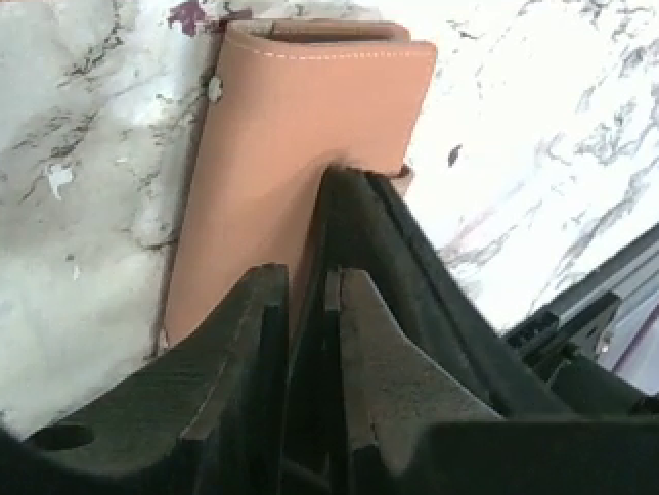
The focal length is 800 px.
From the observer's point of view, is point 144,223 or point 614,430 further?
point 144,223

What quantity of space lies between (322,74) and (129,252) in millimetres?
66

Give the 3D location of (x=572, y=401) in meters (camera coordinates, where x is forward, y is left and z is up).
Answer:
(0.503, -0.150, -0.095)

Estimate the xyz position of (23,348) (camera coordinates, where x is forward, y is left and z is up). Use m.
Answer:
(0.194, 0.073, -0.024)

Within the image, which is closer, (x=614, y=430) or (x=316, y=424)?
(x=614, y=430)

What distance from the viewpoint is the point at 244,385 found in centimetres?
9.6

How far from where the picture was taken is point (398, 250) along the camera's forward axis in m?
0.208

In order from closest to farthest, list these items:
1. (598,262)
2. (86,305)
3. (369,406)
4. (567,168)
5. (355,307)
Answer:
(369,406), (355,307), (86,305), (567,168), (598,262)

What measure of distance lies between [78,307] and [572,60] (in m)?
0.248

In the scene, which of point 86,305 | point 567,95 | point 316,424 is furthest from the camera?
point 567,95

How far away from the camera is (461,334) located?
0.664 feet

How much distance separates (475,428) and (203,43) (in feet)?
0.549

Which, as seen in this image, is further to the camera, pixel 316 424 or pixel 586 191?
pixel 586 191

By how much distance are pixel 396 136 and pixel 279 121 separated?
0.175 ft

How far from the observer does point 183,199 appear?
209 millimetres

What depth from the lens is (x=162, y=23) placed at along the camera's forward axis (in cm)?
17.6

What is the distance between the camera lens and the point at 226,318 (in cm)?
11.6

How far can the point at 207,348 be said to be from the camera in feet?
0.340

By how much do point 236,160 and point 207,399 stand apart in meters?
0.116

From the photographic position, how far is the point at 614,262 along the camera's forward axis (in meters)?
0.574

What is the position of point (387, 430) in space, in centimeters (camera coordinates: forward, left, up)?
(7.7, -0.6, -1.7)

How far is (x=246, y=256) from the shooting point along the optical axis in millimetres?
216

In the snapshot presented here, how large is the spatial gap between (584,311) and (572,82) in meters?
0.229
